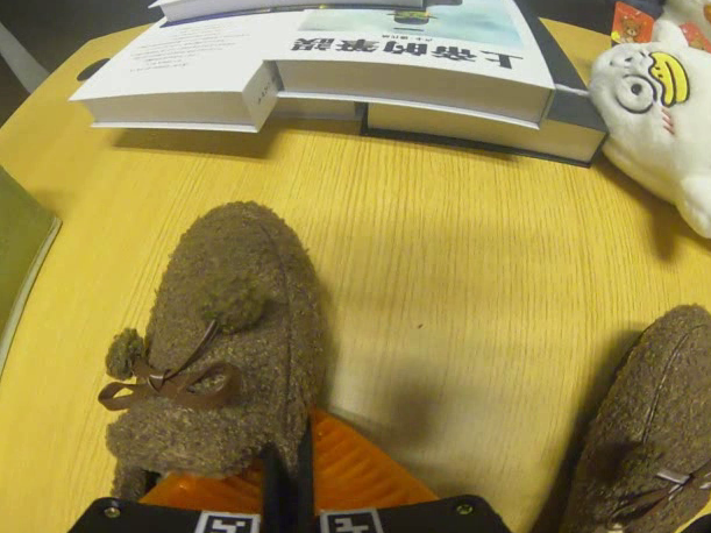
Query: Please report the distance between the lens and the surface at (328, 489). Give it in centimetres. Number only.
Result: 8.5
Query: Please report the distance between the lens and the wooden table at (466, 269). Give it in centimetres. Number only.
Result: 20.6
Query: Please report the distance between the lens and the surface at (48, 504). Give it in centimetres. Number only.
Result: 13.6
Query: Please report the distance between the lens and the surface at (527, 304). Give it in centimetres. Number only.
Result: 19.2
